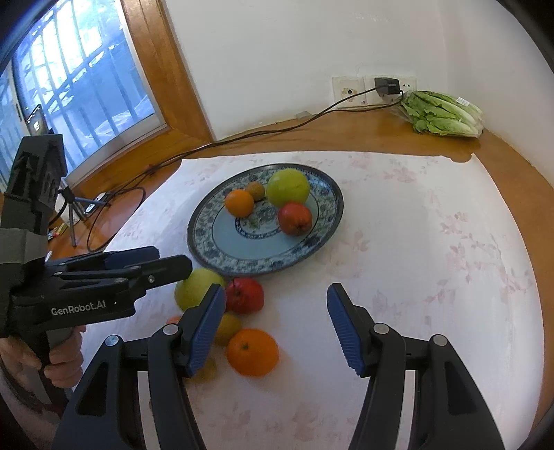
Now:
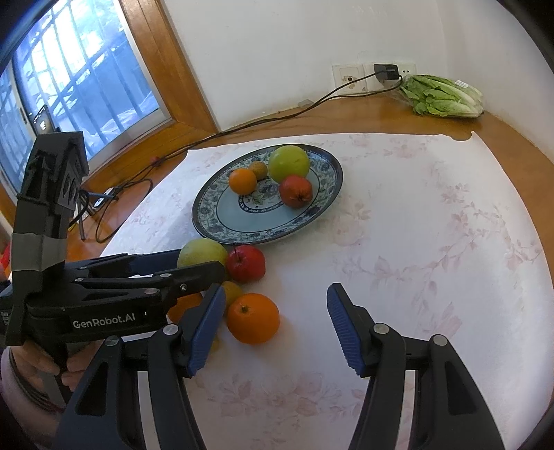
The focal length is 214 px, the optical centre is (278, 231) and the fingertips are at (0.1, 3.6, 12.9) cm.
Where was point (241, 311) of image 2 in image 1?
[241, 348]
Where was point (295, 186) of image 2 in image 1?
[294, 215]
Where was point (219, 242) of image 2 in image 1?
[217, 271]
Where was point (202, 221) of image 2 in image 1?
[198, 245]
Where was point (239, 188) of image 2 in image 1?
[236, 211]
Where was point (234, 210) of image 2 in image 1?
[230, 234]
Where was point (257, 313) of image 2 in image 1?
[256, 346]
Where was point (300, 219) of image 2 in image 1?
[299, 250]
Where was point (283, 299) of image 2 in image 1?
[281, 332]
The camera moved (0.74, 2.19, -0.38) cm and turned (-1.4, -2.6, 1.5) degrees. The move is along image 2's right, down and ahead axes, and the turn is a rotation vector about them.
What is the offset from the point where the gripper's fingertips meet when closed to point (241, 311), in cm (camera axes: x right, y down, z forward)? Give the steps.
Match in image 1: (241, 348)
Lens distortion: too large to triangulate
Depth by eye ≈ 12.7 cm
Right of the camera ≈ -2.4 cm
Down from the camera ≈ 5.1 cm
Offset = (right, down, depth) − fingertips = (-2.4, 5.1, 12.7) − (0.1, 3.6, 12.9) = (-2.5, 1.5, -0.2) cm
If I closed now, would that point be between the fingertips? maybe
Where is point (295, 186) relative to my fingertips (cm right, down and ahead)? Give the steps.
Match in image 1: (294, 215)
Lens distortion: small
With the camera's turn undone = (294, 215) rotated by (1.4, 2.6, -1.5) degrees = (303, 209)
Disparity in y = 209 − 186 = 23 px
Pixels from centre = 209 − 231 = -22 px
Depth = (focal length × move down − pixels from centre × move ahead) / disparity = (214 × 2.19 − (-22) × (-0.38)) / 23 = (468.66 − 8.36) / 23 = 460.3 / 23 = 20.0 cm
Right of the camera = (x − centre x) × depth / focal length = (295 − 278) × 20.0 / 214 = 1.6 cm
Down from the camera = (y − centre y) × depth / focal length = (186 − 231) × 20.0 / 214 = -4.2 cm
Offset = (right, down, depth) − fingertips = (1.6, -4.2, 20.0) − (0.1, 3.6, 12.9) = (1.5, -7.8, 7.1) cm
If I closed now, would that point be between the fingertips? no
